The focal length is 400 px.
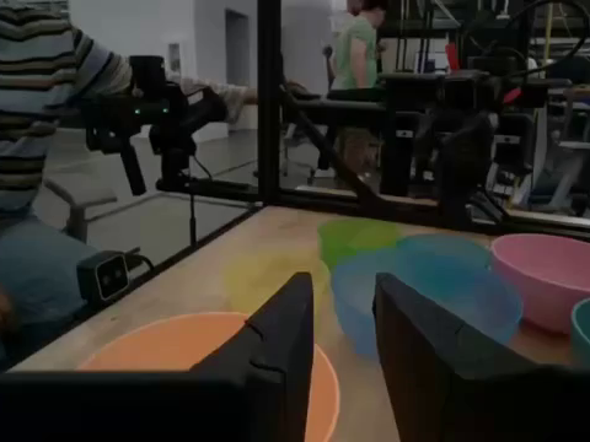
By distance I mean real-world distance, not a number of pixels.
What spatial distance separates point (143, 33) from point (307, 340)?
500.2 centimetres

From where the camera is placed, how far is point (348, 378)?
1.149 feet

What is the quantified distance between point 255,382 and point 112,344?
27.4 cm

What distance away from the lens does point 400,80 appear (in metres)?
1.003

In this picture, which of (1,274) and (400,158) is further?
(400,158)

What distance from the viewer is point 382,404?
0.324 metres

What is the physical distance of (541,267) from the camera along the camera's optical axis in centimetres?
48.3

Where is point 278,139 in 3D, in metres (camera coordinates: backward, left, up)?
(-0.773, 0.032, 0.158)

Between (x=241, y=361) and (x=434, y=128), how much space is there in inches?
21.94

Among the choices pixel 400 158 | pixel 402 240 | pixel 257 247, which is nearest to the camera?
pixel 402 240

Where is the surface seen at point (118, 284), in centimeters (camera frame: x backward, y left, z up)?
(-45.9, 20.2, -7.3)

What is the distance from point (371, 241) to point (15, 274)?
1.848ft

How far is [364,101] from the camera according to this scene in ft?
3.749

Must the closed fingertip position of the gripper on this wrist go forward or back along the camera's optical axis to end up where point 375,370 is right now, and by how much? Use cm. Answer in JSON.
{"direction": "forward", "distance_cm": 25.1}

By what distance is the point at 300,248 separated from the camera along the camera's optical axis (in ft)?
2.000

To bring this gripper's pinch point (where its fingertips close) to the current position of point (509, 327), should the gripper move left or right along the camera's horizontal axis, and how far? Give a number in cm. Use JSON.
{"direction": "right", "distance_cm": 16.6}

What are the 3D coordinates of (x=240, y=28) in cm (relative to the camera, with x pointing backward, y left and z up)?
(-513.0, 70.1, 247.2)

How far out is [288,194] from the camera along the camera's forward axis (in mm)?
840

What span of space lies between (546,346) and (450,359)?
0.416 metres

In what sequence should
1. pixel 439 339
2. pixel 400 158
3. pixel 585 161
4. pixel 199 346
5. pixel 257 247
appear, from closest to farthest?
pixel 439 339 → pixel 199 346 → pixel 257 247 → pixel 400 158 → pixel 585 161

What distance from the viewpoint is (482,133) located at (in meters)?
0.513

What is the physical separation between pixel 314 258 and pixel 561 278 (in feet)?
1.028

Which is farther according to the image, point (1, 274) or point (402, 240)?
point (1, 274)

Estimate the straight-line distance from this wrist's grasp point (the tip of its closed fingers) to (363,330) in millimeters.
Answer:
263

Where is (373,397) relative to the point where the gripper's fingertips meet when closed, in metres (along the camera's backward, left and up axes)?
(-0.222, -0.053, -0.128)

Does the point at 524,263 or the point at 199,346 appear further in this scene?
the point at 524,263

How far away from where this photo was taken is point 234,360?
0.061 metres
